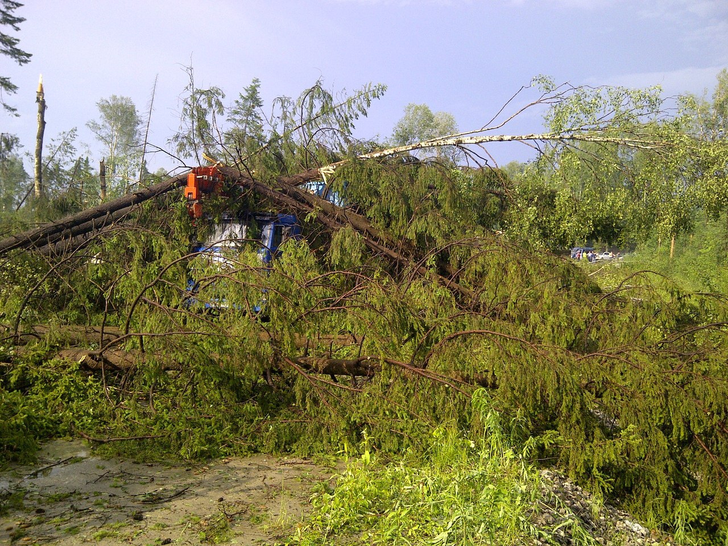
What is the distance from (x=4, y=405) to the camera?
13.9 ft

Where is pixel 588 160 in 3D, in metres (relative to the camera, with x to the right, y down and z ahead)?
(3.24, -1.62, 8.10)

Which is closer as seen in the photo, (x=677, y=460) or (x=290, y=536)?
(x=290, y=536)

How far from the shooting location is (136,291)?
471 centimetres

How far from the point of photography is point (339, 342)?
525cm

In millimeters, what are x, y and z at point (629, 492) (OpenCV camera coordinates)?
(1818, 1502, 3857)

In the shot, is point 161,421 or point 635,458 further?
point 161,421

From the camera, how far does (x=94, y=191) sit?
1417 centimetres

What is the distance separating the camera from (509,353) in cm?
384

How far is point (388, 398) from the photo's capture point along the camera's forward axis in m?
4.16

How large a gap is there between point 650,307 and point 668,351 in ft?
2.33

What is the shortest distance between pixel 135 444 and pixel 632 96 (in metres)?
7.38

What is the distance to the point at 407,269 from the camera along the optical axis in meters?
5.76

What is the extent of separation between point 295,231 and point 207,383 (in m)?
4.07

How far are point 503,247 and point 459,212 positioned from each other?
2.12m

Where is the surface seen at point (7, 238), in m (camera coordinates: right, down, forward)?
(-4.73, -0.46, 7.45)

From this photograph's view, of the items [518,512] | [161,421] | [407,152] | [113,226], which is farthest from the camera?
[407,152]

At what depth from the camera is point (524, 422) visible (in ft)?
12.6

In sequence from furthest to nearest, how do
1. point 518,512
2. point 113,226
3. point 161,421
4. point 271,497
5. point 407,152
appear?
point 407,152 > point 113,226 > point 161,421 > point 271,497 > point 518,512

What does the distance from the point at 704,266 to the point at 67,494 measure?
17.6m

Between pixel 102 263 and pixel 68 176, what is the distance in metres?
7.26

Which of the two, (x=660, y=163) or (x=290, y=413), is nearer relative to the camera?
(x=290, y=413)

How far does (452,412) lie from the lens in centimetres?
394
